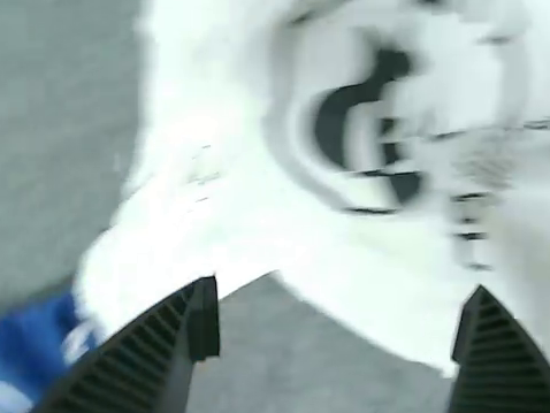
What's the camera's distance to pixel (102, 106)? -> about 0.306 meters
What's the camera's distance to pixel (129, 282)? -> about 0.307 meters
What's the camera's distance to pixel (359, 261)? -> about 0.272 meters
What's the camera's distance to pixel (82, 367)? -> about 0.095 meters
What's the camera's distance to pixel (29, 198)? -> about 0.323 meters
What's the camera's distance to pixel (228, 266)? -> about 0.290 meters
How far apart, point to point, are pixel (29, 198) and pixel (129, 282)? -> about 0.087 meters
